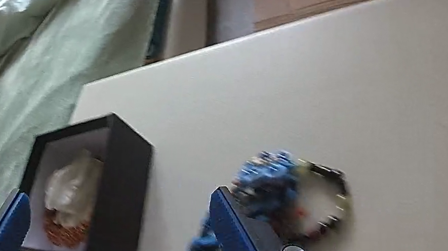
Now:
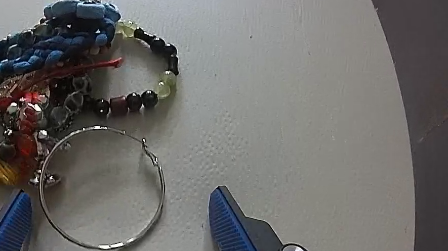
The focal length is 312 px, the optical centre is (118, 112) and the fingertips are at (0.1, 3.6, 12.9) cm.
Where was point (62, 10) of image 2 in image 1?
[256, 184]
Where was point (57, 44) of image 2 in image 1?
[260, 209]
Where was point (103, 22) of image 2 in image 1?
[289, 182]
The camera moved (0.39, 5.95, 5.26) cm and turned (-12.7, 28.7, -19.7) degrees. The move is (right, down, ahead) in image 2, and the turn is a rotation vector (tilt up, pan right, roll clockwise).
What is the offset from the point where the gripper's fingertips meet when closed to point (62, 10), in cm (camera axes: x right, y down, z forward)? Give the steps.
Match in image 1: (256, 184)
Lens distortion: too large to triangulate
Depth by eye ≈ 14.2 cm
Right of the camera ≈ -2.7 cm
Down from the camera ≈ -4.9 cm
Offset = (right, down, depth) − fingertips = (-2.7, -4.9, 14.2) − (0.1, 3.6, 12.9) = (-2.8, -8.5, 1.3) cm
Between the fingers? no
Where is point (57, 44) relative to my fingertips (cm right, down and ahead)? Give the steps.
Match in image 1: (260, 209)
Lens distortion: too large to triangulate
Depth by eye ≈ 13.9 cm
Right of the camera ≈ -2.8 cm
Down from the camera ≈ -3.2 cm
Offset = (right, down, depth) − fingertips = (-2.8, -3.2, 13.9) − (0.1, 3.6, 12.9) = (-2.9, -6.8, 1.0) cm
Between the fingers? no
